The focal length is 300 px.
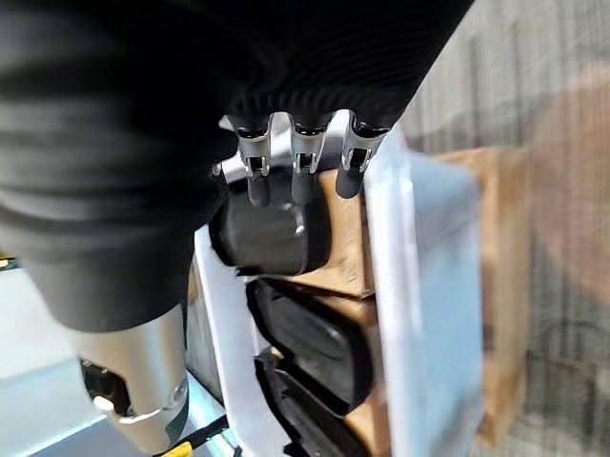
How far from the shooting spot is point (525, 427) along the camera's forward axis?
622 millimetres

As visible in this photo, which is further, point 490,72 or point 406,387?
point 490,72

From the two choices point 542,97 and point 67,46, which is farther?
point 542,97

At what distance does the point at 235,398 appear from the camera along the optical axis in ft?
1.950

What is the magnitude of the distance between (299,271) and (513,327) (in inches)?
14.89

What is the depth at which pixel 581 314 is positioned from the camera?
1.654 ft

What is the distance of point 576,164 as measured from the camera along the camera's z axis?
455 millimetres

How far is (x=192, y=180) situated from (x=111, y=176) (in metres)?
0.014

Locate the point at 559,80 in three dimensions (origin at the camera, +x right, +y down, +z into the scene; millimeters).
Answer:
(397, -240, 439)

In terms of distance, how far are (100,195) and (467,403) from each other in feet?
1.722

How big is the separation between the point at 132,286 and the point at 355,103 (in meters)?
0.074

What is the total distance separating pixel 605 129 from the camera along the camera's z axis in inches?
16.44

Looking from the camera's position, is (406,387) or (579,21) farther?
(579,21)

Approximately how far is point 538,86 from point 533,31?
0.078 m

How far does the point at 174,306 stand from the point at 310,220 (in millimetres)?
250

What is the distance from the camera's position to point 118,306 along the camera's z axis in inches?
2.60

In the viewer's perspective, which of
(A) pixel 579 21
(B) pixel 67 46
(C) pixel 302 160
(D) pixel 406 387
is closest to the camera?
(B) pixel 67 46

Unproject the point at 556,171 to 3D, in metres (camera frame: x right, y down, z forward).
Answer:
(0.420, -0.113, 0.475)

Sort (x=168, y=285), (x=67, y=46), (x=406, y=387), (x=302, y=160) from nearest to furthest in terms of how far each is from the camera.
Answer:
(x=67, y=46)
(x=168, y=285)
(x=302, y=160)
(x=406, y=387)

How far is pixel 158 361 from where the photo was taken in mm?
82

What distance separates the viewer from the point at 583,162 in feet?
1.467

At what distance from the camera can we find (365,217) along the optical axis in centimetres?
29.7

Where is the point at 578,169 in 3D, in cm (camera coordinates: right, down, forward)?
(43.7, -11.1, 45.5)
